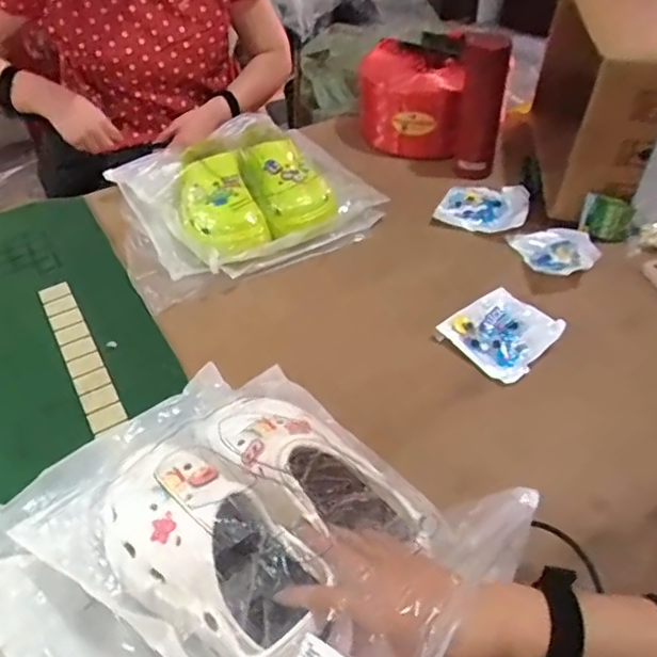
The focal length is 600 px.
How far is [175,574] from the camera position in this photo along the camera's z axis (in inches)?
18.18

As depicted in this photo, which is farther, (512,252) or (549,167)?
(549,167)

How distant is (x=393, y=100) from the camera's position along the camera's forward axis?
37.79 inches

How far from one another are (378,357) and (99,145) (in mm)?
576

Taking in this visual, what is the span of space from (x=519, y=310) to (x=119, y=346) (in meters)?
0.487

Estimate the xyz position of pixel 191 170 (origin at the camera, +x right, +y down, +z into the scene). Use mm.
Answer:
(-195, -225, 860)

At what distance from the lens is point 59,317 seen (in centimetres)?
76.2

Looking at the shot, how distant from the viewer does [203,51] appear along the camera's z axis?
1.024 metres

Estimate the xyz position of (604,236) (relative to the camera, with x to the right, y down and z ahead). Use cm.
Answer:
(38.6, -12.9, 84.7)

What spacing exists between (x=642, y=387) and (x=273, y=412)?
1.265 ft

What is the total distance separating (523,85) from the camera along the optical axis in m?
1.644

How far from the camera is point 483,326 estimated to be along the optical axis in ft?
2.372

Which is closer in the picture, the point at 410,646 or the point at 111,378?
the point at 410,646

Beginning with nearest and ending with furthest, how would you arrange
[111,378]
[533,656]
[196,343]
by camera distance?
1. [533,656]
2. [111,378]
3. [196,343]

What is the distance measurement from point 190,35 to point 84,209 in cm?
34.4

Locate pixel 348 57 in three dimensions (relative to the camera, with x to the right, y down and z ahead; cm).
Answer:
(4.0, -55.1, 122.6)

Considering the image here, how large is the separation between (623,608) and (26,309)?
0.715 m

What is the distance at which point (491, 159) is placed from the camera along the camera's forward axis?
36.39 inches

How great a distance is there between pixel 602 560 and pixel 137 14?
39.21 inches

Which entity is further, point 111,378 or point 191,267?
point 191,267

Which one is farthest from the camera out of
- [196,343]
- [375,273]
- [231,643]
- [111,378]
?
[196,343]

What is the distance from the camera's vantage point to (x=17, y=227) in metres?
0.895

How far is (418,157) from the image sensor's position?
99.1 centimetres
